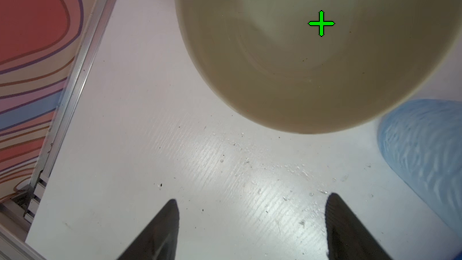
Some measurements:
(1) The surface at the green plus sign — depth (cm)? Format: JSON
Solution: {"answer_cm": 16.7}
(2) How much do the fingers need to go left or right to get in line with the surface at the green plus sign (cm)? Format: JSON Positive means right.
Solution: {"right_cm": 7.2}
